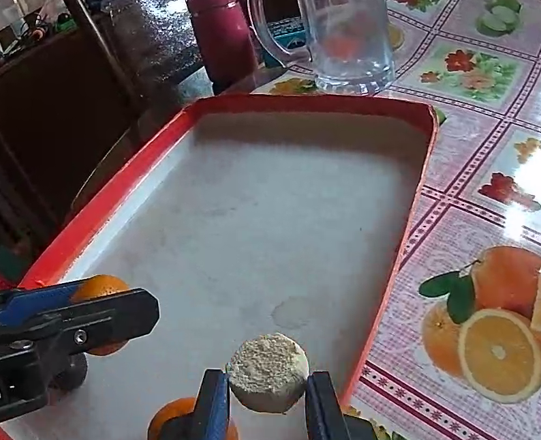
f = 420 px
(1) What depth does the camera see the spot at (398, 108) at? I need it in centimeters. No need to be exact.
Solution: approximately 28 cm
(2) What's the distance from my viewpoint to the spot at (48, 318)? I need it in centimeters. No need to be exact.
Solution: approximately 12 cm
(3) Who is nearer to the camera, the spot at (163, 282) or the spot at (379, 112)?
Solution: the spot at (163, 282)
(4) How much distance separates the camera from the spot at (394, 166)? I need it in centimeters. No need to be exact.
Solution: approximately 27 cm
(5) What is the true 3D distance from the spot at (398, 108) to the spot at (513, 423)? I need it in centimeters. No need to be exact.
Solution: approximately 22 cm
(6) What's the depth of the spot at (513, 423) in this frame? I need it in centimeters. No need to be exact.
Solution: approximately 14 cm
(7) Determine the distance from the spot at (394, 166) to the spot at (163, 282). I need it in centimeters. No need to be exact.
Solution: approximately 17 cm
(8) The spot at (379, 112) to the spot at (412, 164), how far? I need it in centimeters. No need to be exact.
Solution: approximately 5 cm
